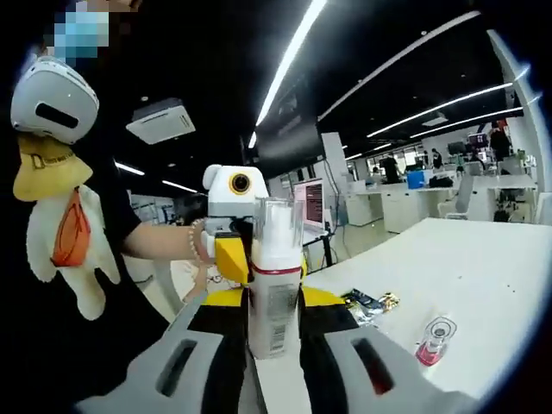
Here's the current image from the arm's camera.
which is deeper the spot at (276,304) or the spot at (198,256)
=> spot at (198,256)
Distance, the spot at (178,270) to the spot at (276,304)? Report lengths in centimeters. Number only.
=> 92.2
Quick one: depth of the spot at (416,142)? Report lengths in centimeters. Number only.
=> 428.8
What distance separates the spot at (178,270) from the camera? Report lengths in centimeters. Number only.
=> 82.4
